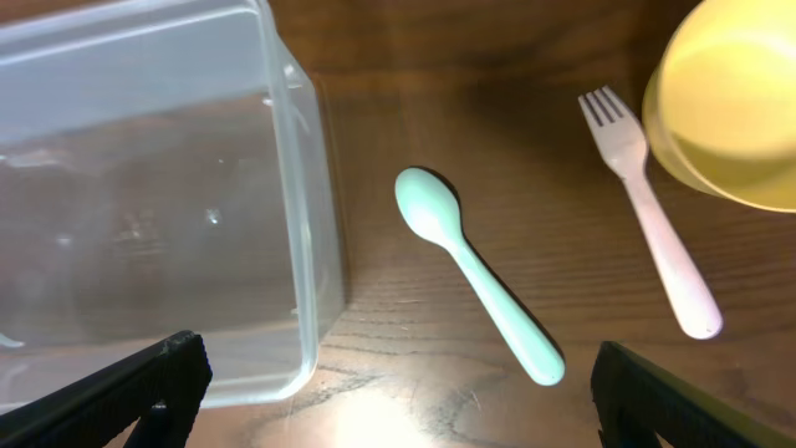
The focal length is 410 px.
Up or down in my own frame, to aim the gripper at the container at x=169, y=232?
Move down.

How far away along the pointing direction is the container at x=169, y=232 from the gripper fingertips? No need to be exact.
Around 18 centimetres to go.

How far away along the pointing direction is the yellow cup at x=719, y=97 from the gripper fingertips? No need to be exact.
Around 17 centimetres to go.

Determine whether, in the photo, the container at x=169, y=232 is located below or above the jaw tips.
The container at x=169, y=232 appears above the jaw tips in the photo.

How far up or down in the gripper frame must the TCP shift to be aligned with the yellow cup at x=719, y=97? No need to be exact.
4 centimetres up in the tool frame.

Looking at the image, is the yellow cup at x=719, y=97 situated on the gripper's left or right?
The answer is right.

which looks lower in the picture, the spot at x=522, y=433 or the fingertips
In the picture, the spot at x=522, y=433 appears lower than the fingertips.

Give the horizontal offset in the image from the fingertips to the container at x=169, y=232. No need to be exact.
Maybe 16 centimetres left.

